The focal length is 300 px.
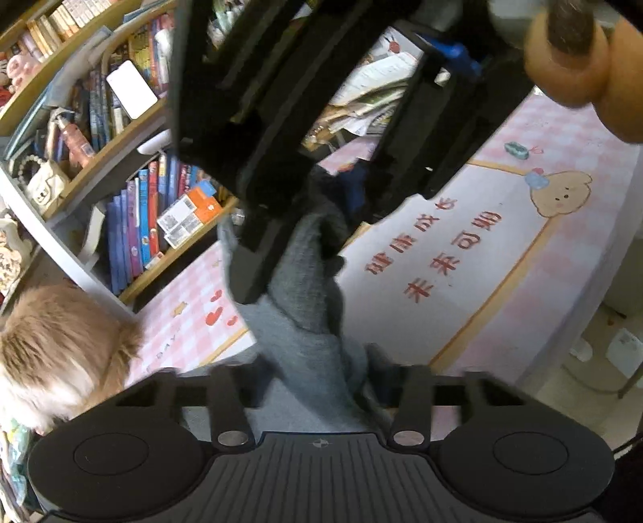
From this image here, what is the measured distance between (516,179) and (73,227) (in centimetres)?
96.5

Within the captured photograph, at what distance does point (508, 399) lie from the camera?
2.84 inches

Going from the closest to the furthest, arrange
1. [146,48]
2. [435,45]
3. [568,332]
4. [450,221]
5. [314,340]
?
[435,45], [314,340], [568,332], [450,221], [146,48]

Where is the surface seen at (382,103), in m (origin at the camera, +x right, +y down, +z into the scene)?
(0.116, -0.331, 0.502)

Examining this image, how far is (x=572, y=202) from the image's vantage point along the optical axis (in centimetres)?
22.5

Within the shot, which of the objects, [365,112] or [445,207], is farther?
[365,112]

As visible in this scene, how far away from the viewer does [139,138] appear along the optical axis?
0.56 m

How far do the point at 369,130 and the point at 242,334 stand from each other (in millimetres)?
486

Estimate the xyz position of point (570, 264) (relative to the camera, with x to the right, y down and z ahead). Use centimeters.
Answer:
(20.7, -1.0, 18.9)

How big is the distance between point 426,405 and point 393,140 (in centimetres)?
8.5

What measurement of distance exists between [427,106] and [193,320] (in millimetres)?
444

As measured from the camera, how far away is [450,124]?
0.08 meters

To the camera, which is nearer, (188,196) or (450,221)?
(450,221)

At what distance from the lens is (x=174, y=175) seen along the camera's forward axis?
2.013 feet

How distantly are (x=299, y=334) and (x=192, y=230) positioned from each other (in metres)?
0.61

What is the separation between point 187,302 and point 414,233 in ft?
1.30

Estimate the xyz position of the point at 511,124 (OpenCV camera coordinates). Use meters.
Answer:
(0.311, -0.250, 0.377)

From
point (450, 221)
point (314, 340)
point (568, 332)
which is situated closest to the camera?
point (314, 340)

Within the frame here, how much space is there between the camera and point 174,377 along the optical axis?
87 mm

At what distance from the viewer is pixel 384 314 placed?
10.41 inches

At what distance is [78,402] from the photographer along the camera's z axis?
380mm

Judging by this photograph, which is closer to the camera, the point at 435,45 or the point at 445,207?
the point at 435,45

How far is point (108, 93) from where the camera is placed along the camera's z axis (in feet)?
1.50
